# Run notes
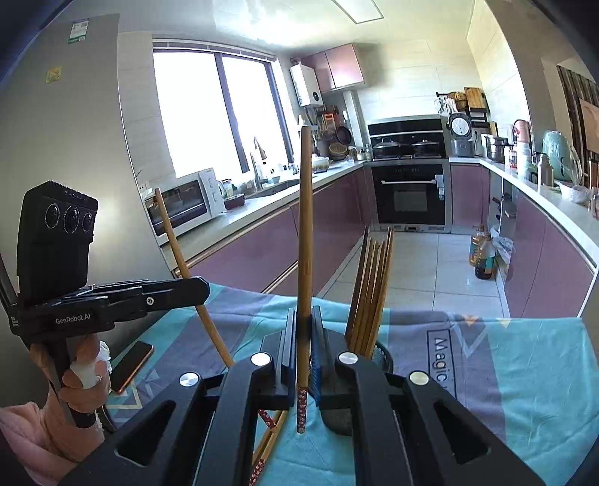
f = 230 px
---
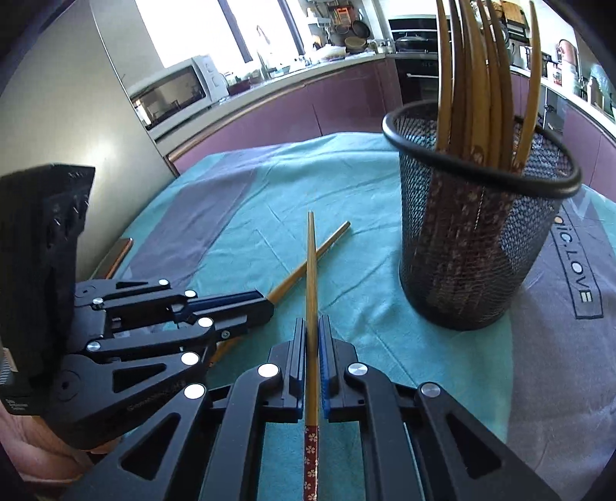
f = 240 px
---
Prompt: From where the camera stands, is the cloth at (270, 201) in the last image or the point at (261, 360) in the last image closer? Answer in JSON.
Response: {"value": "point at (261, 360) in the last image"}

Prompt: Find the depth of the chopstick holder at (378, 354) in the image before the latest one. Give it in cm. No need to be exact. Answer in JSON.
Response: {"value_cm": 20}

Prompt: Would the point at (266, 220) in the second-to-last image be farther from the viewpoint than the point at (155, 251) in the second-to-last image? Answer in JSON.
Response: {"value": true}

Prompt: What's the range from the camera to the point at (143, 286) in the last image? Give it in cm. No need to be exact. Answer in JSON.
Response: {"value_cm": 12}

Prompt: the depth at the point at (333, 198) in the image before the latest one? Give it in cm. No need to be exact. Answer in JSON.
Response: {"value_cm": 160}

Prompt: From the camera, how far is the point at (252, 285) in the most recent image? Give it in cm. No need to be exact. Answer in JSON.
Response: {"value_cm": 16}

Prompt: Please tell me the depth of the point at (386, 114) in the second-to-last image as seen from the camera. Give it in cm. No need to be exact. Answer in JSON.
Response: {"value_cm": 209}

